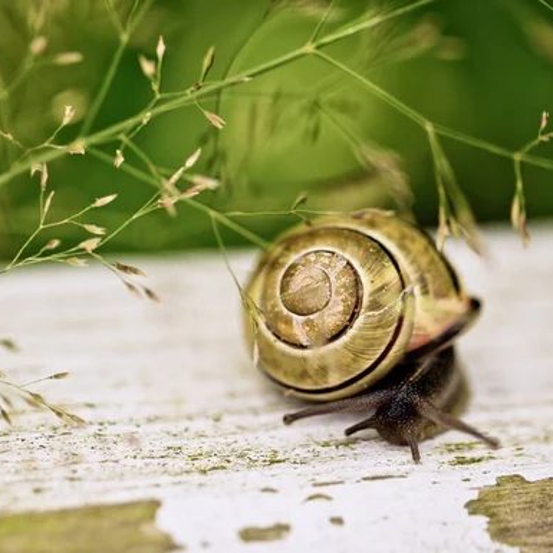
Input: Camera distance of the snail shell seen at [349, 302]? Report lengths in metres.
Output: 0.108
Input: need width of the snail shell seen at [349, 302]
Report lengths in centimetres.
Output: 1.9
